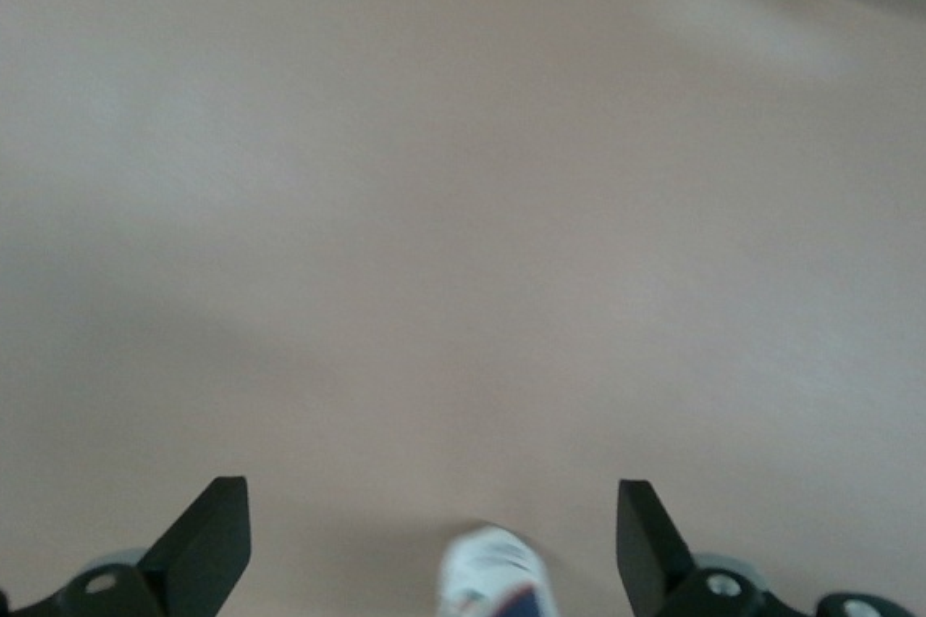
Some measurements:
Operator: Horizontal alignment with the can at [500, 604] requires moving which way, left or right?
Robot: right
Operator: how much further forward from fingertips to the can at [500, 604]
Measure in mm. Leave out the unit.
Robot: 199
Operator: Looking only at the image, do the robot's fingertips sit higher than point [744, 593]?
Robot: yes
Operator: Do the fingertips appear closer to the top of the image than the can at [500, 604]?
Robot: yes
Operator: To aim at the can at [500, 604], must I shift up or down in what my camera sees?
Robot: down
